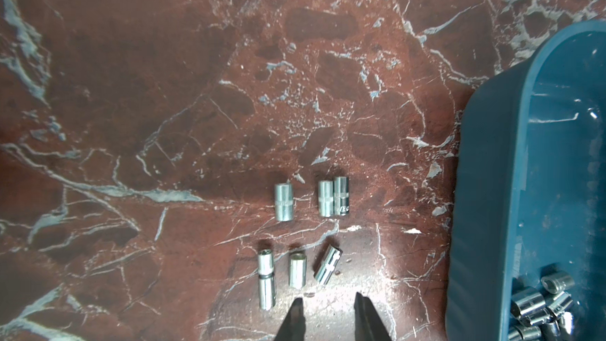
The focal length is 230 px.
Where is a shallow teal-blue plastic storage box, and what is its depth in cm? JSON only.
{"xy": [562, 171], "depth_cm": 20.6}
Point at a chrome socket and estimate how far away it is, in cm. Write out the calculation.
Position in the image: (332, 255)
Edge pixels: (320, 283), (336, 248)
Apparent size = sqrt((336 - 320)^2 + (283 - 248)^2) = 38 px
Actual size ≈ 2.6 cm
Depth = focal length * actual size / apparent size = 230 * 2.6 / 38 = 15.7 cm
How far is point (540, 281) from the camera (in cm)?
21.1
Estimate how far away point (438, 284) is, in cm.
19.7
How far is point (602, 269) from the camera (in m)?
0.21
